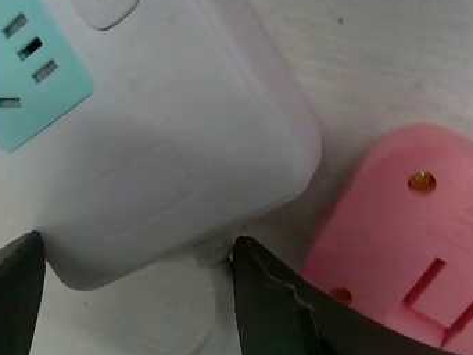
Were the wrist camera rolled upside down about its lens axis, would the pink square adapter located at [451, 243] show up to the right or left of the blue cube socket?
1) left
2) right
1)
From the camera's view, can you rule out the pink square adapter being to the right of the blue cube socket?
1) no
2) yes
1)
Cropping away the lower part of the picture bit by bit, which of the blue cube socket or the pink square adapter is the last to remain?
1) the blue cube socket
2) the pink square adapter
1)
